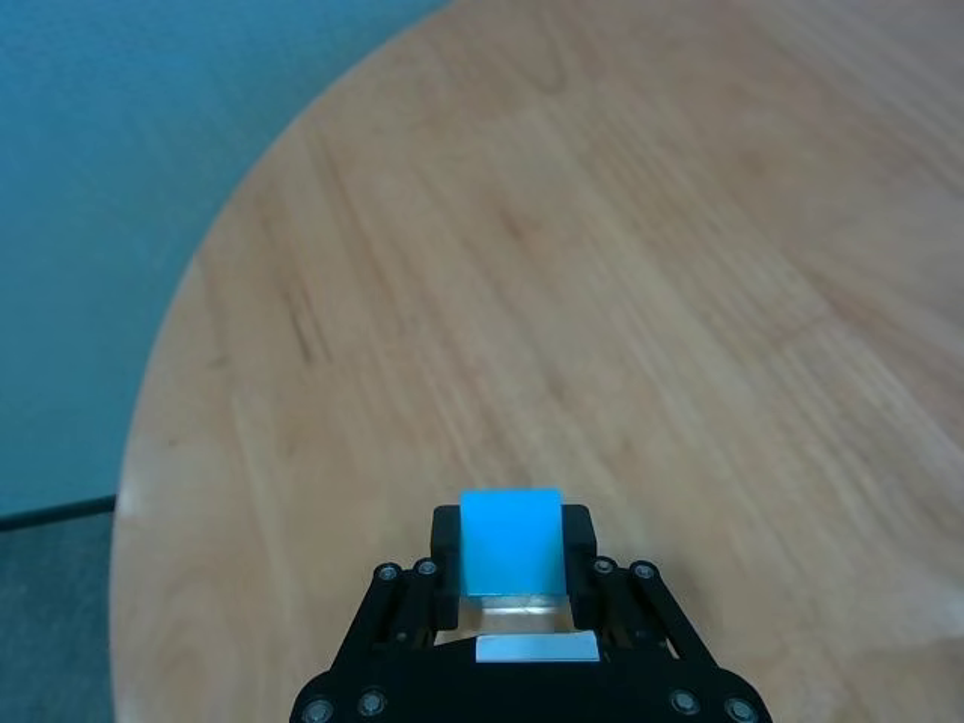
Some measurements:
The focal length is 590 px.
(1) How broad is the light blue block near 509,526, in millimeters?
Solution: 28 mm.
